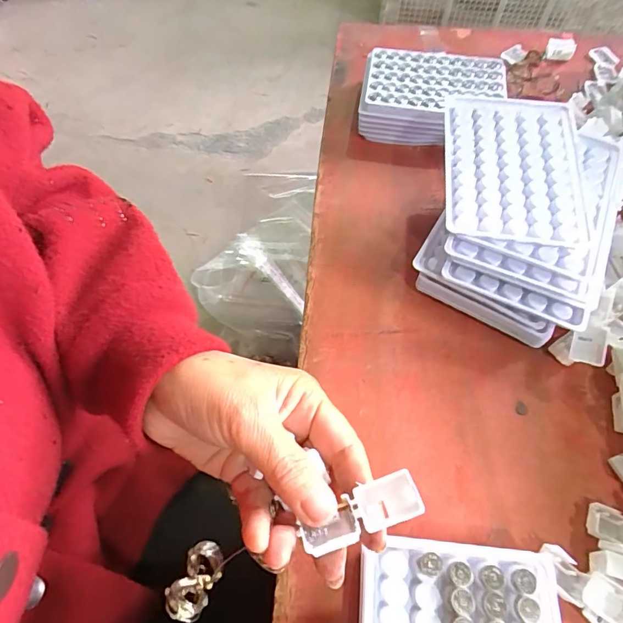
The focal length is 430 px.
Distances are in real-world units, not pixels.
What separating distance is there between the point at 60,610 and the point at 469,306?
13.20 inches

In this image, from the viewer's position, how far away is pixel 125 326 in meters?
0.224

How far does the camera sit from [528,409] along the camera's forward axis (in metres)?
0.280

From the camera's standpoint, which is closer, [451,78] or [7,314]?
[7,314]

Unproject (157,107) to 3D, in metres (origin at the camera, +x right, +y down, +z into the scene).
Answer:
(-0.421, -0.558, 1.185)

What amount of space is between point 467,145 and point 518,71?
180 millimetres

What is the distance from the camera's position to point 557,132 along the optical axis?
0.313m

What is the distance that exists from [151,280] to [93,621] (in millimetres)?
226

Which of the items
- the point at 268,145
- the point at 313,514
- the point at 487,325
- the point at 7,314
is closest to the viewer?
the point at 313,514

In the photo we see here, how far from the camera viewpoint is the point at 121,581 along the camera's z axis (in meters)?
0.292

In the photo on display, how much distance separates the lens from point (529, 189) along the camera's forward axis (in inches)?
11.41

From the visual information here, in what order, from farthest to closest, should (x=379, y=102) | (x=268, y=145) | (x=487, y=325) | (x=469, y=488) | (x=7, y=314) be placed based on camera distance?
(x=268, y=145)
(x=379, y=102)
(x=487, y=325)
(x=469, y=488)
(x=7, y=314)

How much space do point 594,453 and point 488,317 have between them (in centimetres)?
10.3

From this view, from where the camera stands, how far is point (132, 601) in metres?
0.287

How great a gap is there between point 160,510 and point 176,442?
0.448ft

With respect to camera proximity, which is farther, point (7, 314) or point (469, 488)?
point (469, 488)

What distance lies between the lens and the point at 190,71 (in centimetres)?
127.2

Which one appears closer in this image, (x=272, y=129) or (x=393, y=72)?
(x=393, y=72)

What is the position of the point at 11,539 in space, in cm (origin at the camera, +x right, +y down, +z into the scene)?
(-13.3, 10.1, 19.1)

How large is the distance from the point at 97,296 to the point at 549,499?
0.282 metres

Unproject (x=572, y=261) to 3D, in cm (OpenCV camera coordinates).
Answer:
(16.7, -3.2, 27.6)

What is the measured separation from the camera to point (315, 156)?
1.137 metres

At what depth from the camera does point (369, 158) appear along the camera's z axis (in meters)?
0.388
